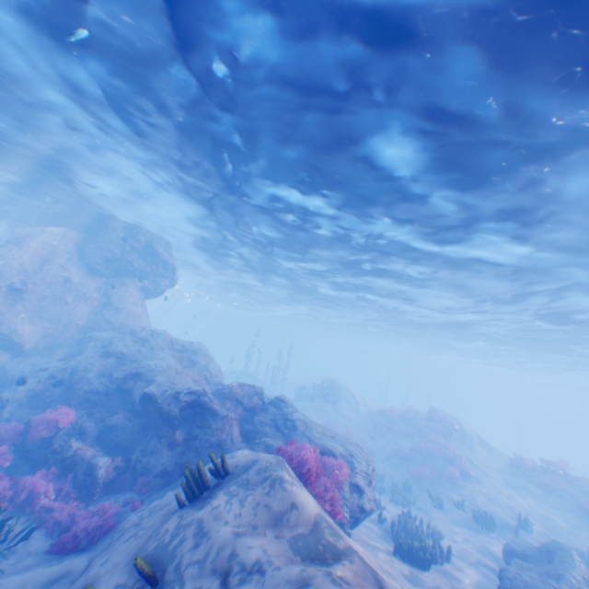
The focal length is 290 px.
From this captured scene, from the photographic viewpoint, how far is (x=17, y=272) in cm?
1669

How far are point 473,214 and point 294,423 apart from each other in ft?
36.1

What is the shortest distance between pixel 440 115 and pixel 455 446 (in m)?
22.8

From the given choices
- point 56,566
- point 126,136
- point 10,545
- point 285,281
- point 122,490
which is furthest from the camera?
point 285,281

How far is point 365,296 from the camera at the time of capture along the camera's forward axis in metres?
27.1

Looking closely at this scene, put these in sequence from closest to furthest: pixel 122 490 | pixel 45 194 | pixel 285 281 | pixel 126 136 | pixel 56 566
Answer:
pixel 56 566
pixel 122 490
pixel 126 136
pixel 45 194
pixel 285 281

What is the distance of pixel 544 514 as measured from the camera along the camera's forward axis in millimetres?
16281

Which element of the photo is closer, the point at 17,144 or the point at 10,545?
the point at 10,545

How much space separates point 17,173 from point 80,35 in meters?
17.5

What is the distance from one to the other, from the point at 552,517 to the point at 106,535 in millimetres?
21757

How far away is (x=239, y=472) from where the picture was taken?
6762 millimetres

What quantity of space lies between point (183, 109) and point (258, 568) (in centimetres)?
1194

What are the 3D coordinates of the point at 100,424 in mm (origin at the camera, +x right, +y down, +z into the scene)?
(-7267, 4885, 11047)

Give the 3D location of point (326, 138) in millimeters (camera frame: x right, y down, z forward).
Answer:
(1025, -5036, 9508)

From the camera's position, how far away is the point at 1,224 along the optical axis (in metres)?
33.6

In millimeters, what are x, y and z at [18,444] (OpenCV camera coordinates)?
(-9235, 5042, 9867)

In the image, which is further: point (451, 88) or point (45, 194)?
point (45, 194)

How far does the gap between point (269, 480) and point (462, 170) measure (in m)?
10.4

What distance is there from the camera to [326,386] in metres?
30.6

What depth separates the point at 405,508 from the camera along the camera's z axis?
16.3 m

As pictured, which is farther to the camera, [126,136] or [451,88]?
[126,136]

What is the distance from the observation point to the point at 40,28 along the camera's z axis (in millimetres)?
8055

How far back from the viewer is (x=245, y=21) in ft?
21.9
